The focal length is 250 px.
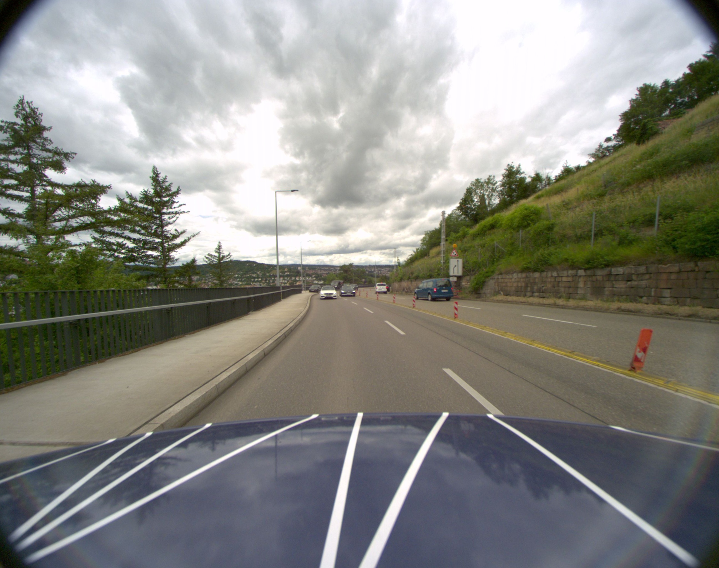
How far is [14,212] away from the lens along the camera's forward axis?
32.6ft

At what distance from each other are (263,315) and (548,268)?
1557cm

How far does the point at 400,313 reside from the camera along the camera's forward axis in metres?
14.2

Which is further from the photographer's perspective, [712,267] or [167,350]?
[712,267]

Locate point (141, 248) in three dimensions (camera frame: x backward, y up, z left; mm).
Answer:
(-17135, 2614, 14920)

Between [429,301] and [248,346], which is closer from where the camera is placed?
[248,346]

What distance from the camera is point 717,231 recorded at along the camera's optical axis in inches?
298

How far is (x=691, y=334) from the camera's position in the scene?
274 inches

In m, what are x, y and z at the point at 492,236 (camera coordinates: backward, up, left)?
(-25.24, 5.06, -13.13)

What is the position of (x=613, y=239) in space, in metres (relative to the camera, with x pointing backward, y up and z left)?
(-12.37, 2.33, -12.37)

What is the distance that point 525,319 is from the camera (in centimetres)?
1065

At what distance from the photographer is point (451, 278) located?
75.8 ft

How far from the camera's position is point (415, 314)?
13223 millimetres

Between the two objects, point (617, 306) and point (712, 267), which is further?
point (617, 306)

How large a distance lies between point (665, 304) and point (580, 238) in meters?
6.09

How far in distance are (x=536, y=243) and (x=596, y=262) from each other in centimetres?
510

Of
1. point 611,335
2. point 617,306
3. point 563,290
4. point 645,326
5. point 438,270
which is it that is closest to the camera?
point 611,335

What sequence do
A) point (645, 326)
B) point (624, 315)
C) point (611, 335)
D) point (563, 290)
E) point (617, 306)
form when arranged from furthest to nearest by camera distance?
point (563, 290)
point (617, 306)
point (624, 315)
point (645, 326)
point (611, 335)

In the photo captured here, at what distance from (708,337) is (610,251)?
5294 mm

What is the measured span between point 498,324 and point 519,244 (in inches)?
519

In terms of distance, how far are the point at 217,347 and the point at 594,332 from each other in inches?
424

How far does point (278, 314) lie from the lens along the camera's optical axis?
13.1 meters

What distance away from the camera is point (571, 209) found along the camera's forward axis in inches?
731
